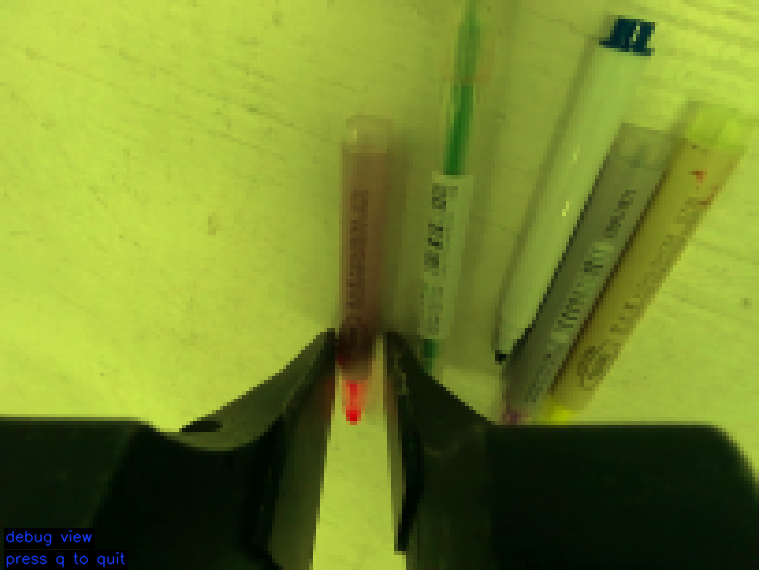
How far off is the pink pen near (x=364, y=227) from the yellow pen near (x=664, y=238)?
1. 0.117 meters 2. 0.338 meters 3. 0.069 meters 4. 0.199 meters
3.

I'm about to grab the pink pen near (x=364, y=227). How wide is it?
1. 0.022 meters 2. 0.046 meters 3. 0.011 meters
3.

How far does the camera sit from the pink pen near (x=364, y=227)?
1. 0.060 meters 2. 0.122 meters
2.

